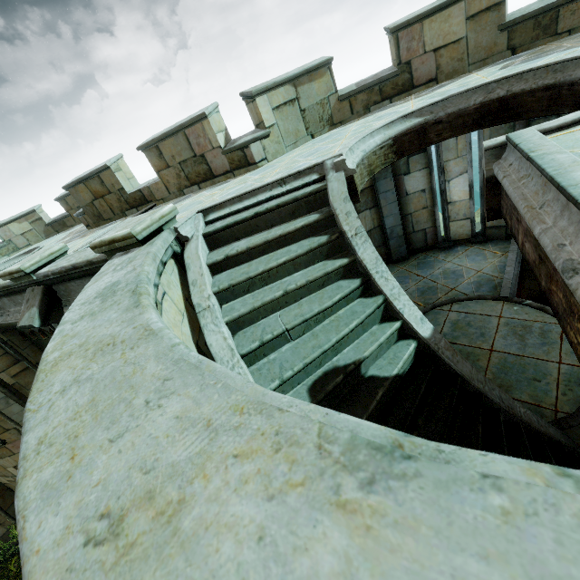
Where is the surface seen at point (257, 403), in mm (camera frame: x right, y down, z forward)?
(-113, 399, 1018)

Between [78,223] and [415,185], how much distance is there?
614 inches

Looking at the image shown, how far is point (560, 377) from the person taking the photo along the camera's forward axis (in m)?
4.99

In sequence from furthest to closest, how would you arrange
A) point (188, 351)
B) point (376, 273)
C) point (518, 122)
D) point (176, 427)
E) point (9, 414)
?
point (9, 414)
point (518, 122)
point (376, 273)
point (188, 351)
point (176, 427)

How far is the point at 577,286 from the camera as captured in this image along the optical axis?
3.90 ft

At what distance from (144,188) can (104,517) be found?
8.83 metres

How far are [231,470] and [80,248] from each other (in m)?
7.34

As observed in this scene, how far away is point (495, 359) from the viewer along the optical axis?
568 cm

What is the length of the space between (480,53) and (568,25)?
1.41 m

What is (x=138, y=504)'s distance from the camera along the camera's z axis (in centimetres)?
88

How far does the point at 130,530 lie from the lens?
0.82 m

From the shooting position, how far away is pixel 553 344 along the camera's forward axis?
18.0 feet

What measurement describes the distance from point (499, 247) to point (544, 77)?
5099mm

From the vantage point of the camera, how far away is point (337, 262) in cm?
397

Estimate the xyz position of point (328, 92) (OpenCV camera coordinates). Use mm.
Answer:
(932, -4771, 7020)

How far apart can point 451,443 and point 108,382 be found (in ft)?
12.2

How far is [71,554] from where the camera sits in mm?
831

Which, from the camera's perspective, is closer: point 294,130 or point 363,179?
point 363,179

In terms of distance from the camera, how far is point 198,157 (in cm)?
704

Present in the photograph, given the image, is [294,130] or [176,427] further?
[294,130]

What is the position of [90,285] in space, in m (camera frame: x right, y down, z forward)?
(-2.25, -0.06, 3.26)

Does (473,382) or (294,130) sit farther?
(294,130)

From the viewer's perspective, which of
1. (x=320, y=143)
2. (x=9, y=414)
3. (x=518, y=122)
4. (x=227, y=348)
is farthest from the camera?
(x=9, y=414)
